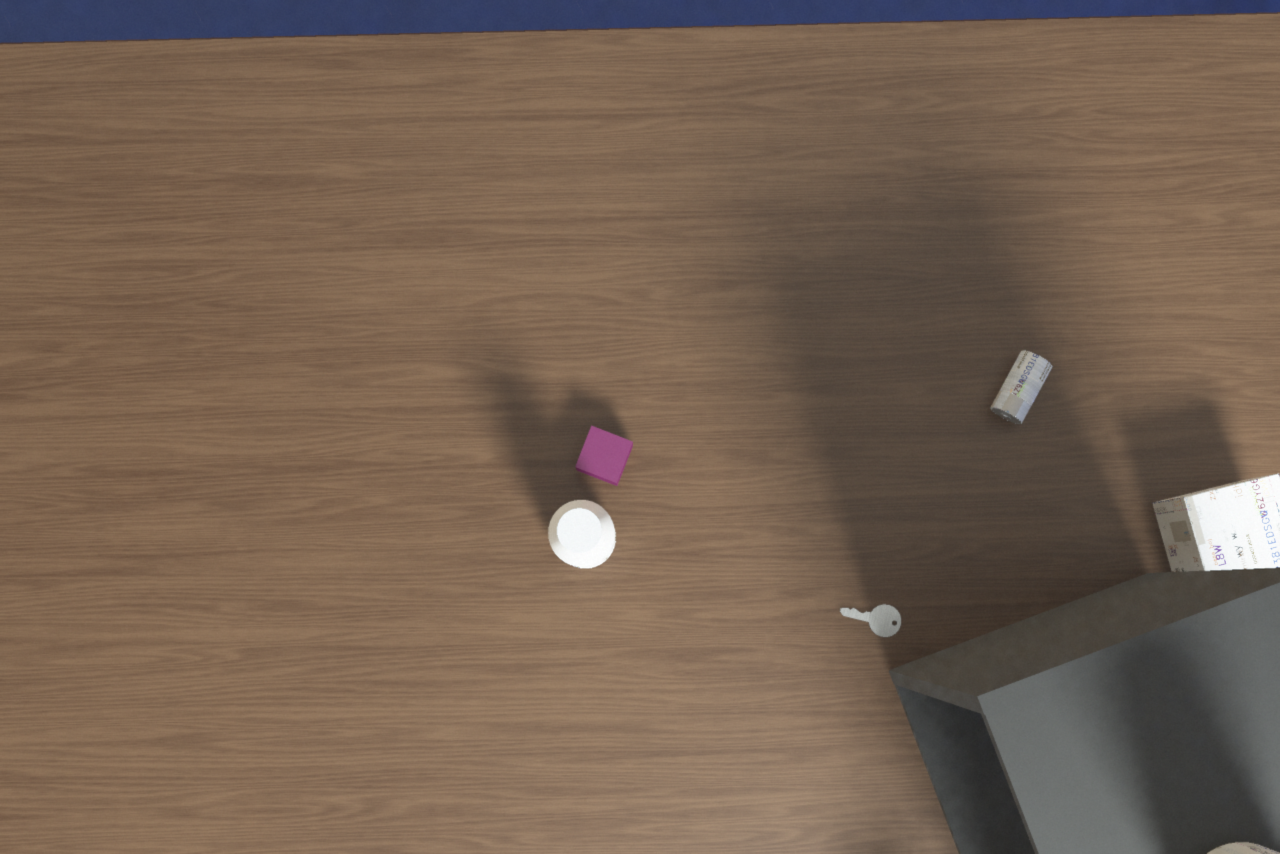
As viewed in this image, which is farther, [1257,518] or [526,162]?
[526,162]

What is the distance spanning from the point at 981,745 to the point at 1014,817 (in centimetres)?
5.7

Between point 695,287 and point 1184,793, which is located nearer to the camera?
point 1184,793

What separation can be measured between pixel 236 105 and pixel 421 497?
0.34 meters

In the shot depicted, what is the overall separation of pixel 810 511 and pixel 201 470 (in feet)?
1.52

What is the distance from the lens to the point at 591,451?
1.17 meters

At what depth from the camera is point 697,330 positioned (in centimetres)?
120.9

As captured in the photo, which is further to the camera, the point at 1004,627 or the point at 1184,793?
the point at 1004,627

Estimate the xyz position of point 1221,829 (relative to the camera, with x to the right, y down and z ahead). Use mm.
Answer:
(320, 222, 867)

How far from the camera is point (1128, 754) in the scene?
871 mm

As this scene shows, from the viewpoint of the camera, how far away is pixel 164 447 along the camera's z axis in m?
1.20

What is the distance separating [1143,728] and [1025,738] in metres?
0.07

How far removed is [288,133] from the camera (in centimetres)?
122.5

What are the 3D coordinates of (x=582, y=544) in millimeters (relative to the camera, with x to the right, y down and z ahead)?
(-39, 80, 1068)

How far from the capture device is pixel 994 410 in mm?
1192

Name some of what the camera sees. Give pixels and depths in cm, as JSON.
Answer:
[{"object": "battery", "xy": [1021, 387], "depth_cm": 117.9}, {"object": "cube", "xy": [604, 455], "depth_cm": 116.5}]

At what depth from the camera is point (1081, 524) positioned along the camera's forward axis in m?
1.19

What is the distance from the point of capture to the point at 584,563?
1101 millimetres
